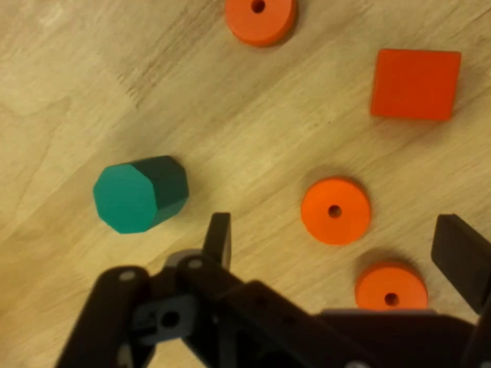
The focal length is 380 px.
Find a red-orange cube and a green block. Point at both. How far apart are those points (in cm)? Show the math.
Red-orange cube: pixel (415, 85), depth ≈ 16.1 cm
Green block: pixel (125, 199), depth ≈ 20.0 cm
Difference across the image ≈ 14.6 cm
Depth difference = 20.0 - 16.1 = 3.9 cm
Straight-line distance = √(difference across the image² + depth difference²) = √(14.6² + 3.9²) = 15.1 cm
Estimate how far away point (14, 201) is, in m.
0.268
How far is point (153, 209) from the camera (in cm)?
19.7
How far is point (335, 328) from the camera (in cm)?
8.7
